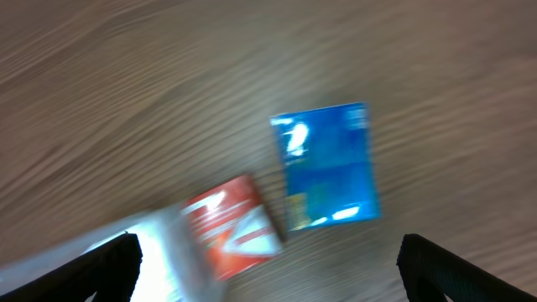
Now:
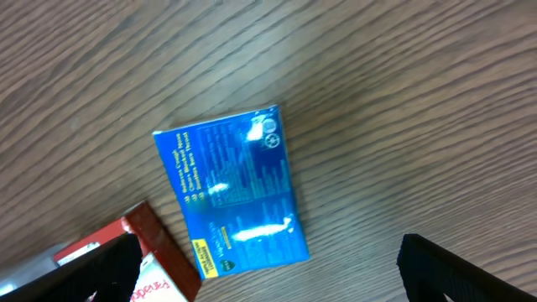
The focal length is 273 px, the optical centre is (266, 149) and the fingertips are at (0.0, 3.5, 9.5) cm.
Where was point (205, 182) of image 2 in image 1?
[308, 150]
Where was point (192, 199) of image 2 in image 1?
[297, 162]
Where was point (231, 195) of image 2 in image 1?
[327, 160]
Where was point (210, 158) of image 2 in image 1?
[314, 134]
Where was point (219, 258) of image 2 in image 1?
[312, 211]
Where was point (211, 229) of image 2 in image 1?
[309, 186]
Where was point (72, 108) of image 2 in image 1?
[209, 102]
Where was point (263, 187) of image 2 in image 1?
[352, 156]
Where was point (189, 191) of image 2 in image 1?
[295, 156]
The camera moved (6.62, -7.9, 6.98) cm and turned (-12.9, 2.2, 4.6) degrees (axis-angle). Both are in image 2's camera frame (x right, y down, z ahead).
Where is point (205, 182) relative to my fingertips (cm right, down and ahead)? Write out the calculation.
Same point in image 1: (308, 150)
Lens distortion: small
With the camera's turn undone = (308, 150) rotated by (12.9, -2.2, -4.6) degrees = (296, 85)
Disparity in y = 85 - 182 = -97 px
Pixels from centre = 85 - 149 = -64 px
Depth = (focal length * move down - pixels from centre * move ahead) / disparity = (273 * (-7.9) - (-64) * 6.98) / (-97) = (-2156.7 - (-446.72)) / (-97) = -1709.98 / (-97) = 17.6 cm
Right of the camera = (x - centre x) * depth / focal length = (205 - 266) * 17.6 / 273 = -3.9 cm
Down from the camera = (y - centre y) * depth / focal length = (182 - 149) * 17.6 / 273 = 2.1 cm
From the fingertips = (right, down, depth) - fingertips = (-3.9, 2.1, 17.6) - (0.0, 3.5, 9.5) = (-3.9, -1.4, 8.1) cm
If I closed now, would that point be between the fingertips? no
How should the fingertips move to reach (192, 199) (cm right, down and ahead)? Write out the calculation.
Same point in image 1: (297, 162)
Lens distortion: small
With the camera's turn undone = (297, 162) rotated by (12.9, -2.2, -4.6) degrees = (285, 98)
Disparity in y = 98 - 199 = -101 px
Pixels from centre = 98 - 149 = -51 px
Depth = (focal length * move down - pixels from centre * move ahead) / disparity = (273 * (-7.9) - (-51) * 6.98) / (-101) = (-2156.7 - (-355.98)) / (-101) = -1800.72 / (-101) = 17.8 cm
Right of the camera = (x - centre x) * depth / focal length = (192 - 266) * 17.8 / 273 = -4.8 cm
Down from the camera = (y - centre y) * depth / focal length = (199 - 149) * 17.8 / 273 = 3.3 cm
From the fingertips = (right, down, depth) - fingertips = (-4.8, 3.3, 17.8) - (0.0, 3.5, 9.5) = (-4.8, -0.2, 8.3) cm
If I closed now, would that point be between the fingertips? no
